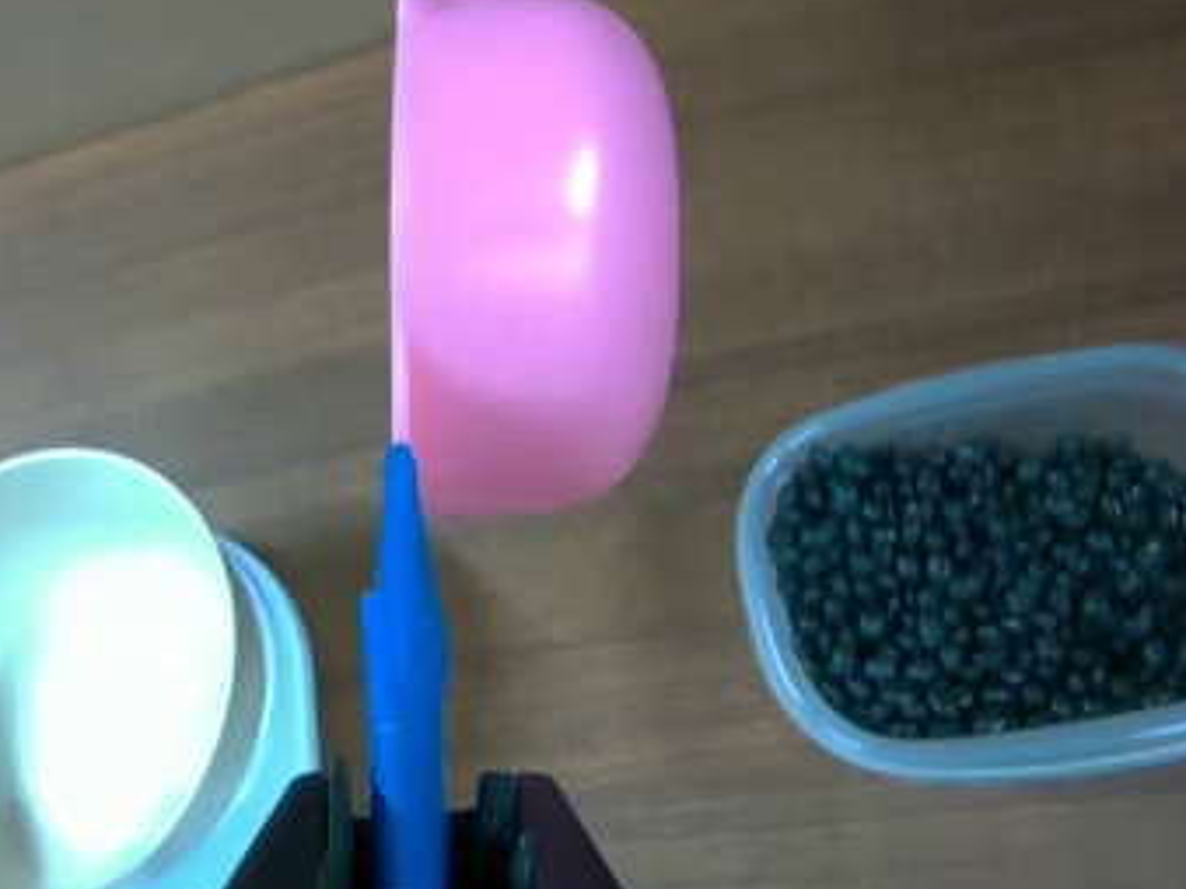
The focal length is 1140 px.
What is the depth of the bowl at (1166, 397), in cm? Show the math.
Physical size ~ 12.3 cm
Edges: (1015, 360), (1089, 770)
Size in pixels = sqrt((1089 - 1015)**2 + (770 - 360)**2) = 417 px
Distance = focal length * physical size / size in pixels = 1140 * 12.3 / 417 = 33.6 cm
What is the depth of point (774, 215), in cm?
48.6
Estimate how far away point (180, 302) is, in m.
0.57
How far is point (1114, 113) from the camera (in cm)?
45.7
